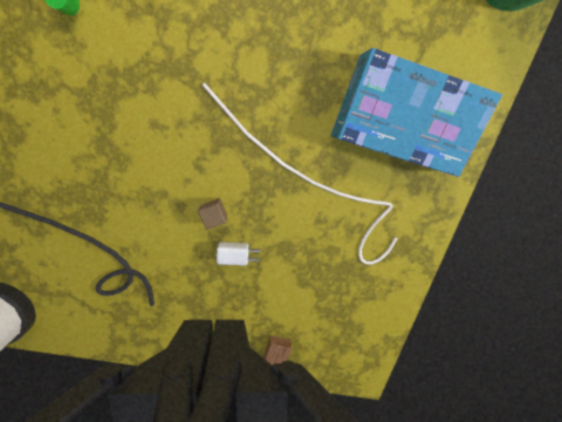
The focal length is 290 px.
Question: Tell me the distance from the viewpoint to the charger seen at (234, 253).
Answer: about 13.7 inches

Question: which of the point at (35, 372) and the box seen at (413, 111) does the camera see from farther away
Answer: the point at (35, 372)

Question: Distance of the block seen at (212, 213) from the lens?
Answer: about 12.8 inches

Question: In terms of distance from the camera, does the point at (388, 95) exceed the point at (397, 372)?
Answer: no

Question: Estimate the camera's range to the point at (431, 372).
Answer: about 65.4 inches

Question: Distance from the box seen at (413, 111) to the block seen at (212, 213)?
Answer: about 9.3 inches

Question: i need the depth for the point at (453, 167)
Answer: about 12.6 inches

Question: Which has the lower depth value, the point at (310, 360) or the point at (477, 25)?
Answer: the point at (477, 25)

